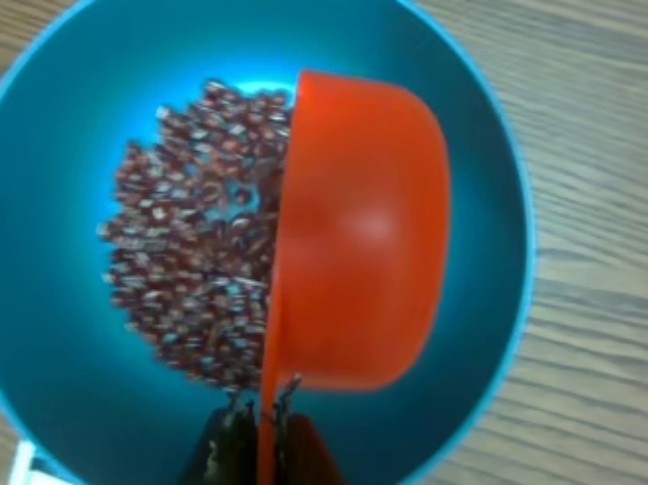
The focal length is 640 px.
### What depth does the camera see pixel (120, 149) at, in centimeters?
23.5

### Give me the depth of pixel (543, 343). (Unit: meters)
0.274

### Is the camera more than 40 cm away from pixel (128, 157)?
No.

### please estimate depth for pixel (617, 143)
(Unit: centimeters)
27.5

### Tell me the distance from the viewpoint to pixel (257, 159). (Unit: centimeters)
23.3

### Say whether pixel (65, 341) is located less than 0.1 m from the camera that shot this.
No.

